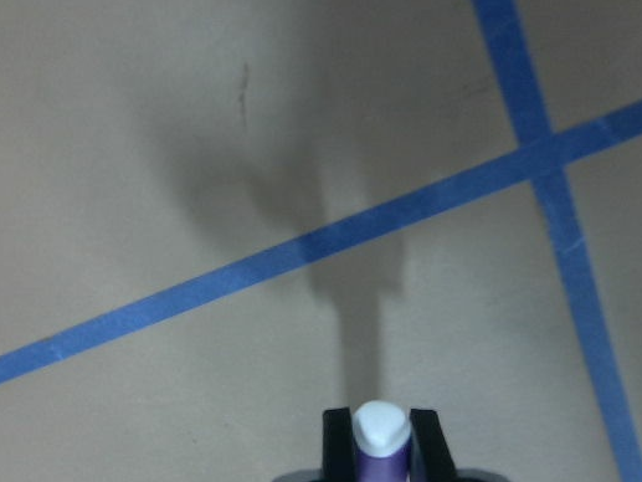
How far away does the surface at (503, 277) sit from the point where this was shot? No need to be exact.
18 cm from the camera.
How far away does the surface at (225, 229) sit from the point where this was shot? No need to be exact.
18 cm from the camera.
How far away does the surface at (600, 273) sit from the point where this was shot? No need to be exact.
18 cm from the camera.
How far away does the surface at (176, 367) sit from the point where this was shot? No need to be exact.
21 cm from the camera.
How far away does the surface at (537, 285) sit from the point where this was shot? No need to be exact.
18 cm from the camera.
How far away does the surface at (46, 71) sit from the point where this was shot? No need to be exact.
16 cm from the camera.
